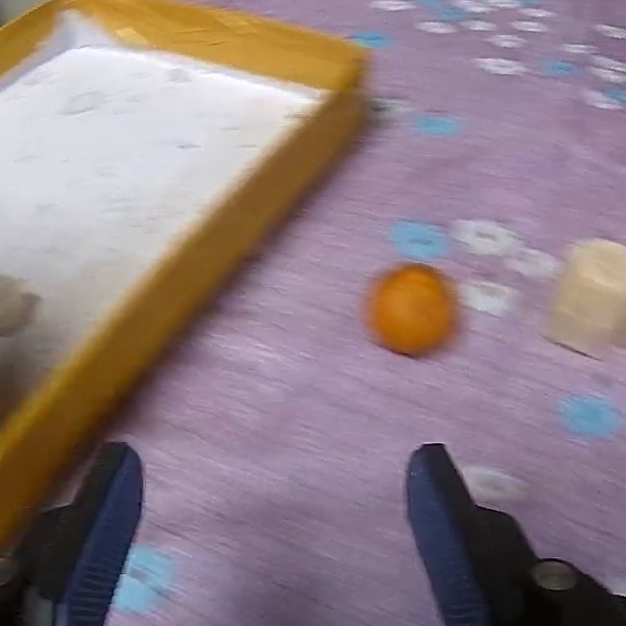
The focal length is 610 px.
Operator: In photo terms, if a rope tied to the orange @ (412, 310) is pulled leftwards, does the orange @ (412, 310) move toward the centre or away from the centre? Format: JSON
Robot: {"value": "toward the centre"}
Operator: If this photo were flipped vertically, which side would the orange @ (412, 310) be on, right or left? Format: JSON
Robot: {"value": "right"}
